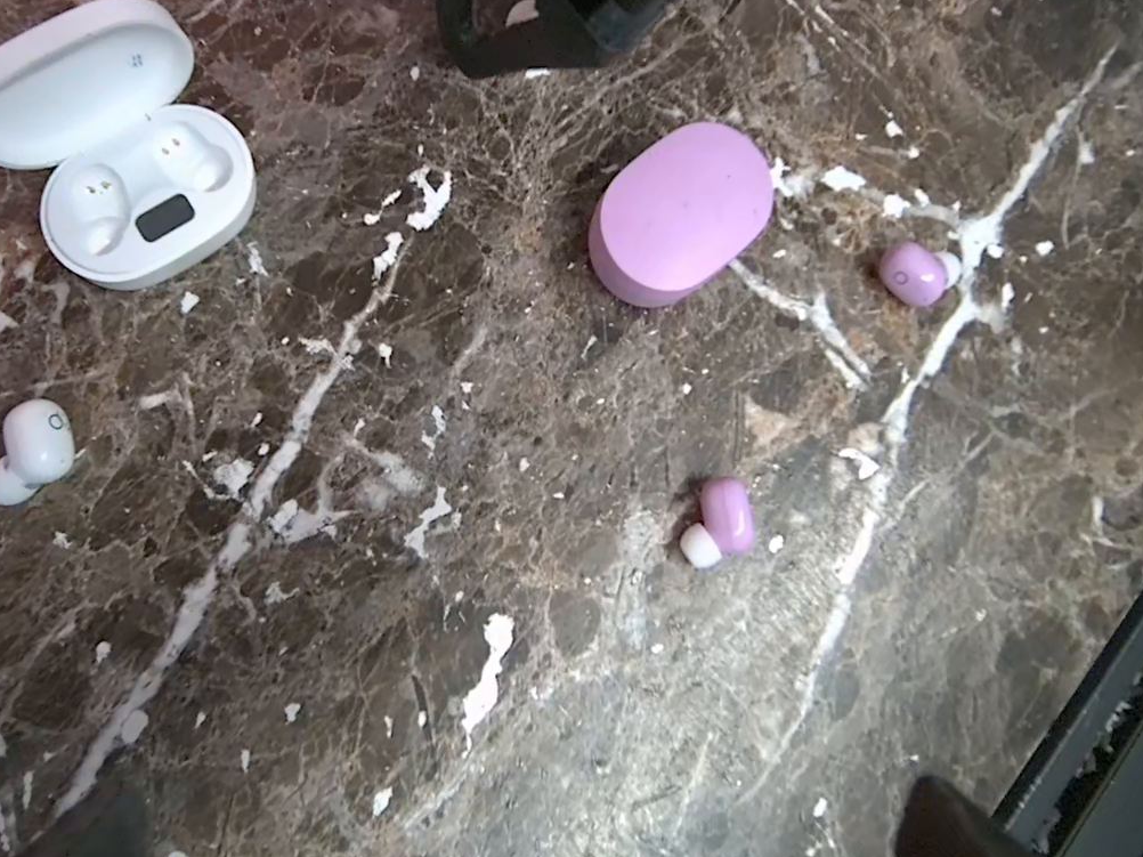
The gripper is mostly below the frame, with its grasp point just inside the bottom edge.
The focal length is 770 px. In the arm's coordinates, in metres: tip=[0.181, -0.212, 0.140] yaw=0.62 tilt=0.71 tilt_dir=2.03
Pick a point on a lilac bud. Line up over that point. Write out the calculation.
Lilac bud: pixel (916, 273)
Going straight down, the gripper lands at: (446, 683)
Offset right in the picture ≈ 0.151 m
Offset up in the picture ≈ 0.116 m
Picture right, in the arm's axes = (cos(yaw), sin(yaw)) = (cos(0.62), sin(0.62)) = (0.814, 0.581)
Picture up, in the arm's axes = (-sin(yaw), cos(yaw)) = (-0.581, 0.814)
Move = offset right × picture right + offset up × picture up = 0.151 × (0.814, 0.581) + 0.116 × (-0.581, 0.814) = (0.056, 0.182) m
Target = tip + move = (0.181, -0.212) + (0.056, 0.182) = (0.237, -0.030) m
Length of the move = √(0.056² + 0.182²) = 0.190 m
Lined up to begin with (within 0.02 m)? 0.190 ≥ 0.02, so no
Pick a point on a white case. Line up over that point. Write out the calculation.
White case: pixel (112, 148)
Going straight down, the gripper lands at: (446, 683)
Offset right in the picture ≈ -0.096 m
Offset up in the picture ≈ 0.139 m
Picture right, in the arm's axes = (cos(yaw), sin(yaw)) = (cos(0.62), sin(0.62)) = (0.814, 0.581)
Picture up, in the arm's axes = (-sin(yaw), cos(yaw)) = (-0.581, 0.814)
Move = offset right × picture right + offset up × picture up = -0.096 × (0.814, 0.581) + 0.139 × (-0.581, 0.814) = (-0.159, 0.057) m
Target = tip + move = (0.181, -0.212) + (-0.159, 0.057) = (0.022, -0.155) m
Length of the move = √((-0.159)² + 0.057²) = 0.169 m
Lined up to begin with (within 0.02 m)? 0.169 ≥ 0.02, so no
